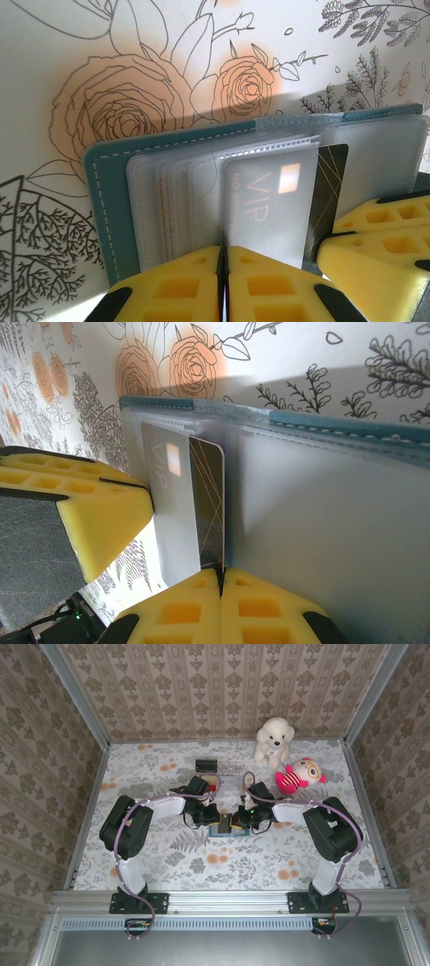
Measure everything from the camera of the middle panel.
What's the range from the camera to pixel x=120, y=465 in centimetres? It's about 16.6 cm away.
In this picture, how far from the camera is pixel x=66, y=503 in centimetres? Depth: 8.8 cm.
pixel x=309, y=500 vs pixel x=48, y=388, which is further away Pixel x=48, y=388 is further away.
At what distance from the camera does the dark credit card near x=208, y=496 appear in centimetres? Somewhere near 8.2 cm.
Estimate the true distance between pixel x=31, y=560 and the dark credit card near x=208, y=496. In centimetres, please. The distance is about 6.8 cm.
